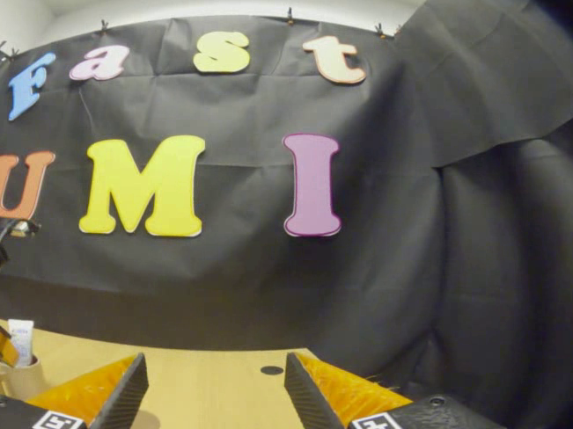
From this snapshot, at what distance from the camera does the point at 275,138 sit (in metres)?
0.79

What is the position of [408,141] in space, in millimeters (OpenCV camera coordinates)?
(409, -269, 831)

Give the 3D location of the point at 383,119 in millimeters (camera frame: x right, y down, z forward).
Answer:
(328, -347, 834)

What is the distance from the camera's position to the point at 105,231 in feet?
2.17

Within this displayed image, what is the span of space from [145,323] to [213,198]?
1.419 feet

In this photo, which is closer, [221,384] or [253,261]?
[221,384]

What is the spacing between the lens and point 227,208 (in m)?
0.73

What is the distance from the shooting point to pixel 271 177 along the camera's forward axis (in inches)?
29.59

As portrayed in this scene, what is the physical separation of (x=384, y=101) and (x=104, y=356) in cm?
118.2

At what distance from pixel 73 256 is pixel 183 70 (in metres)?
0.79

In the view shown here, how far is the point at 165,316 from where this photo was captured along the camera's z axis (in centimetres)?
65.3

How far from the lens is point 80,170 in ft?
2.24

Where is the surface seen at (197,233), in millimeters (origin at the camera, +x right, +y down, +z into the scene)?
(-229, 55, 703)

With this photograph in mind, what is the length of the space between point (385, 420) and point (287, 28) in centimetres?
127.6

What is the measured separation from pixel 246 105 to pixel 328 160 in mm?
315

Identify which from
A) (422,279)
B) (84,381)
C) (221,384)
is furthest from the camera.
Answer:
(422,279)

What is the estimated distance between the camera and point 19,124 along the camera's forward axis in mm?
659

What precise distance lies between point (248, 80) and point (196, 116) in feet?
0.77

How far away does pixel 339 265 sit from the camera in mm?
758

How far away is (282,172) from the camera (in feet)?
2.48

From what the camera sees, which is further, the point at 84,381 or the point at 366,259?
the point at 366,259

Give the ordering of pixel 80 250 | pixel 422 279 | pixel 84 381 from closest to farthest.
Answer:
pixel 84 381 → pixel 80 250 → pixel 422 279
